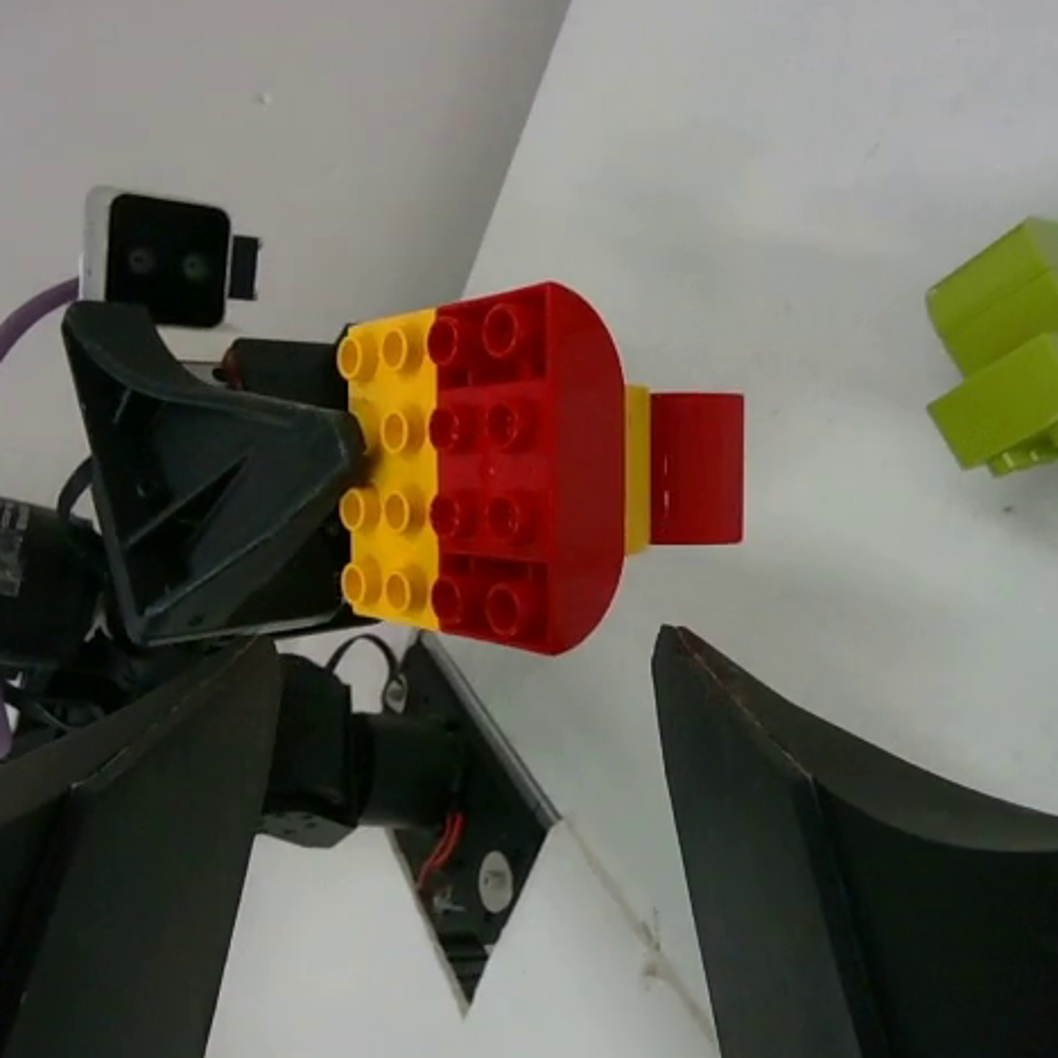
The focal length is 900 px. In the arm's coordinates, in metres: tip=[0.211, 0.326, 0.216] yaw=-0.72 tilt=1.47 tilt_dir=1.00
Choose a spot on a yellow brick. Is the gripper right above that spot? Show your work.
Yellow brick: pixel (385, 367)
Where the gripper would land: (538, 665)
Gap right in the picture: about -0.010 m
Gap up in the picture: about 0.062 m
Picture right, in the arm's axes = (cos(yaw), sin(yaw)) = (cos(-0.72), sin(-0.72)) = (0.752, -0.659)
Picture up, in the arm's axes = (-sin(yaw), cos(yaw)) = (0.659, 0.752)
Move = gap right * picture right + gap up * picture up = -0.010 * (0.752, -0.659) + 0.062 * (0.659, 0.752) = (0.033, 0.053) m
Target = tip + move = (0.211, 0.326) + (0.033, 0.053) = (0.244, 0.379) m
Distance to move = sqrt(0.033^2 + 0.053^2) = 0.062 m
Lined up (within 0.02 m)? 0.062 >= 0.02, so no
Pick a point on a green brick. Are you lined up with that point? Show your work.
Green brick: pixel (1047, 396)
Where the gripper would land: (538, 665)
Gap right in the picture: about 0.053 m
Gap up in the picture: about 0.069 m
Picture right, in the arm's axes = (cos(yaw), sin(yaw)) = (cos(-0.72), sin(-0.72)) = (0.752, -0.659)
Picture up, in the arm's axes = (-sin(yaw), cos(yaw)) = (0.659, 0.752)
Move = gap right * picture right + gap up * picture up = 0.053 * (0.752, -0.659) + 0.069 * (0.659, 0.752) = (0.085, 0.017) m
Target = tip + move = (0.211, 0.326) + (0.085, 0.017) = (0.296, 0.343) m
Distance to move = sqrt(0.085^2 + 0.017^2) = 0.087 m
Lined up (within 0.02 m)? 0.087 >= 0.02, so no
